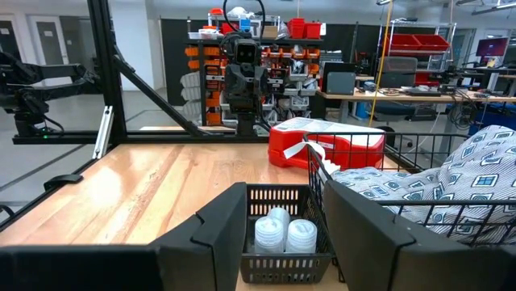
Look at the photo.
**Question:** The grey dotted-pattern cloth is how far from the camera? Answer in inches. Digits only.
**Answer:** 12

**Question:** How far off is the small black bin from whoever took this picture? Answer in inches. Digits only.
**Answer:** 11

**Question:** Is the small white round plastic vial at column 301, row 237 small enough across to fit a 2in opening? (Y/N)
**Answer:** Y.

